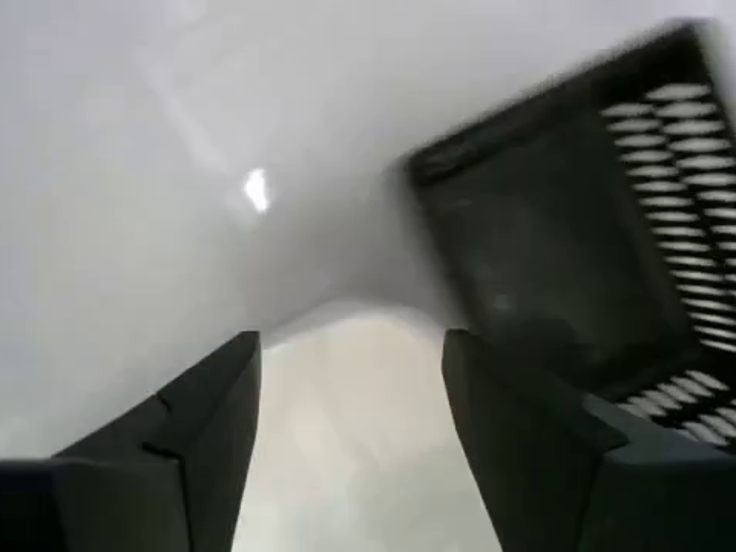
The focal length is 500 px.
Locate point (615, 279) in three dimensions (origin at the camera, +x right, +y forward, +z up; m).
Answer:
(0.114, 0.243, -0.002)

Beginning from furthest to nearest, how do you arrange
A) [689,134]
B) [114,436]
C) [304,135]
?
[304,135], [689,134], [114,436]

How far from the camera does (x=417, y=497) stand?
0.254m

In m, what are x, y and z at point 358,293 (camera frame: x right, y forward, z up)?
(-0.006, 0.236, -0.008)

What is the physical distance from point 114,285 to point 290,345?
0.293 feet

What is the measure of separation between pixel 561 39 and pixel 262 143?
138 millimetres

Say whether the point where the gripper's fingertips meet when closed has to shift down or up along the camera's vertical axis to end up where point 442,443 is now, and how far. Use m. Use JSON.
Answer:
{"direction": "down", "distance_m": 0.064}

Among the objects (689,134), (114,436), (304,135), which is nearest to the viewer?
(114,436)

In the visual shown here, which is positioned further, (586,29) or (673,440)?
(586,29)

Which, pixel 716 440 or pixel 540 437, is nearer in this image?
pixel 540 437

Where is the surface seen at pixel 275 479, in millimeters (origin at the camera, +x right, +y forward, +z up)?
(-47, 248, -103)

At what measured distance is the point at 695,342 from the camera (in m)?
0.247

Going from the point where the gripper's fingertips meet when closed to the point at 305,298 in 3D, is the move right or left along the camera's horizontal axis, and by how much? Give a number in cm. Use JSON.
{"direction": "left", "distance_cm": 2.9}

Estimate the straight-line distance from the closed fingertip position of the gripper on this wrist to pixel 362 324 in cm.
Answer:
12.9

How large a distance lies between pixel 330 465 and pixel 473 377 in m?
0.177

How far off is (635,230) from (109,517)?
0.816 ft

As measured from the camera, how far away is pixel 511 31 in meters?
0.223

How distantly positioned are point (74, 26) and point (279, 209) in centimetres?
12.2

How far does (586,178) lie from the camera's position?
233mm

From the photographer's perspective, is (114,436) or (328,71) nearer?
(114,436)

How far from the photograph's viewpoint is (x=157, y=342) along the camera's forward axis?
23.3 centimetres

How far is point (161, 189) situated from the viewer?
22.2cm

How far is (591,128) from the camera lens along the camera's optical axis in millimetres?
229

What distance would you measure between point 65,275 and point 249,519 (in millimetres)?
153

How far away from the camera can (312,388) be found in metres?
0.242

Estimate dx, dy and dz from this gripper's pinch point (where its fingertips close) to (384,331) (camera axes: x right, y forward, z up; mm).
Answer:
(8, 130, -8)

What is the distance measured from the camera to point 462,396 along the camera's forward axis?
0.098 m
